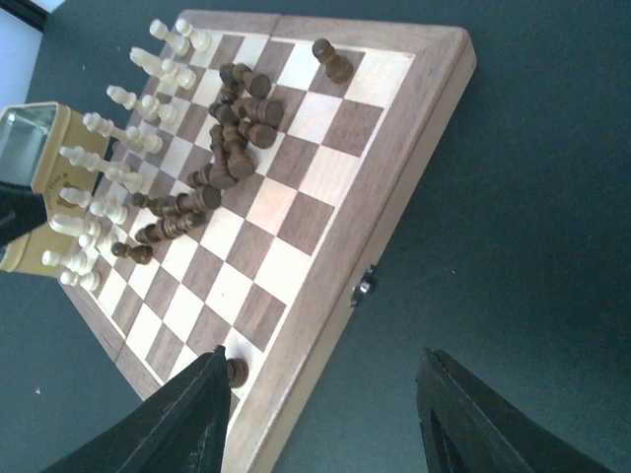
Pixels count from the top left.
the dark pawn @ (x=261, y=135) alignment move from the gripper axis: left: 3.7 cm, then up: 2.3 cm
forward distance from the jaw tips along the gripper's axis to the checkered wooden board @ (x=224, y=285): 13.6 cm
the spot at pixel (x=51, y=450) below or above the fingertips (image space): below
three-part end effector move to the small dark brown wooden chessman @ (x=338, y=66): right: 1.0 cm, then up: 6.4 cm, then forward: 17.4 cm
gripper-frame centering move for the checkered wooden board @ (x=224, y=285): left: 6.1 cm, then down: 6.4 cm
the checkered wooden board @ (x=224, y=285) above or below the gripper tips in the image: above
